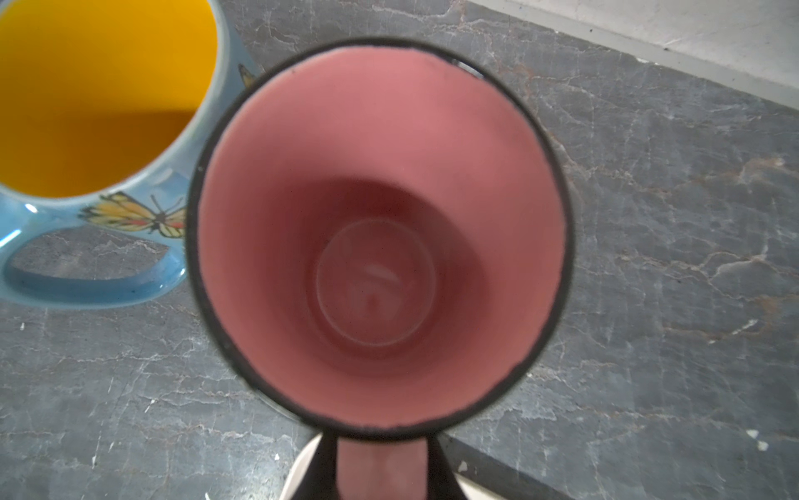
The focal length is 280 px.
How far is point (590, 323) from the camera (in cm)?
17.7
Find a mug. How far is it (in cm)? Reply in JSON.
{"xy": [381, 288], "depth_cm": 13.7}
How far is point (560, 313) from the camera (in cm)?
6.1
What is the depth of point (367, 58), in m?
0.073
